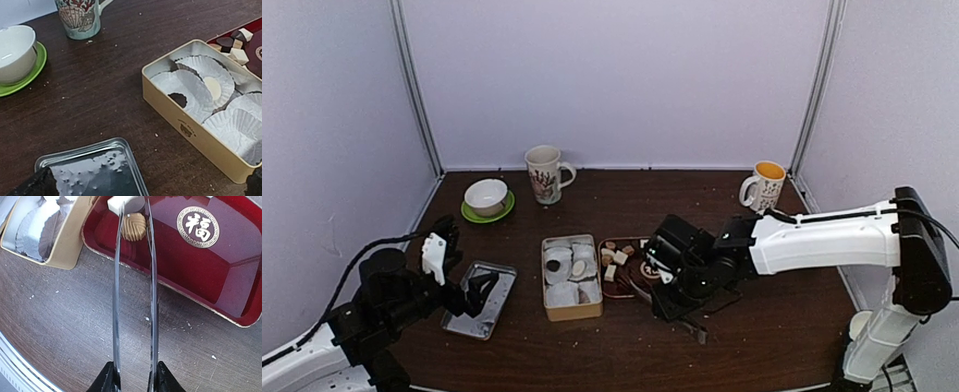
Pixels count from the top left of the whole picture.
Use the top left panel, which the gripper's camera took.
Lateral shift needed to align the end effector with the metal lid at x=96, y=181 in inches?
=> 2.5 inches left or so.
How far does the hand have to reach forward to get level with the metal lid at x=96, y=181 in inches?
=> 3.8 inches.
